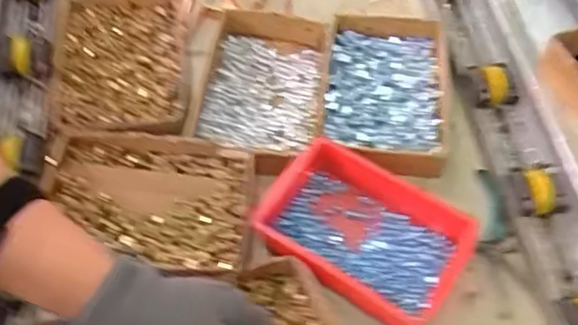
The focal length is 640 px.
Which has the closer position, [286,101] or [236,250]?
[236,250]

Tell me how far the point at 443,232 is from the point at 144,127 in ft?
1.160

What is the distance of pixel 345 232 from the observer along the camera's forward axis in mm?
715

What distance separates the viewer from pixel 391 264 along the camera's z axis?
0.688 m

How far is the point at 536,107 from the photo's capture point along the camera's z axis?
0.716 m

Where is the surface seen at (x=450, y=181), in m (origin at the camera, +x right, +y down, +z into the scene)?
(0.191, 0.022, 0.760)

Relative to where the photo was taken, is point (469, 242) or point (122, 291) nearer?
point (122, 291)

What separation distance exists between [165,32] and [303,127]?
0.226m

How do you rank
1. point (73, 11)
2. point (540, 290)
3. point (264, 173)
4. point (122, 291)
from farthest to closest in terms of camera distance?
point (73, 11)
point (264, 173)
point (540, 290)
point (122, 291)

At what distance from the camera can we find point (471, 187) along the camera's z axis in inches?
29.58

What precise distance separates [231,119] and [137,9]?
213mm

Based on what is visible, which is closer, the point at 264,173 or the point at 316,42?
the point at 264,173

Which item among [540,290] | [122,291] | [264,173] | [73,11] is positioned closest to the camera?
[122,291]

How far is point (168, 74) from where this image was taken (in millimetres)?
792

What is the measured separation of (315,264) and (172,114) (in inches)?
10.42

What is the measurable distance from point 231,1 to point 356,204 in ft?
1.184

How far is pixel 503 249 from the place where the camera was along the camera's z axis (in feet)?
2.310

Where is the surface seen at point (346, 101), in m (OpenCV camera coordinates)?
(0.069, -0.074, 0.770)

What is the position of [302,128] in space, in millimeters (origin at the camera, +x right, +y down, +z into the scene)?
(17, -41, 772)

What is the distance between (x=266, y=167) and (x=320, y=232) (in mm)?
99

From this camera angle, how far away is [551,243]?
2.238ft

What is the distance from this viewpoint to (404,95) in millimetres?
800

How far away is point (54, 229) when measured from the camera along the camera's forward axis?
1.311ft
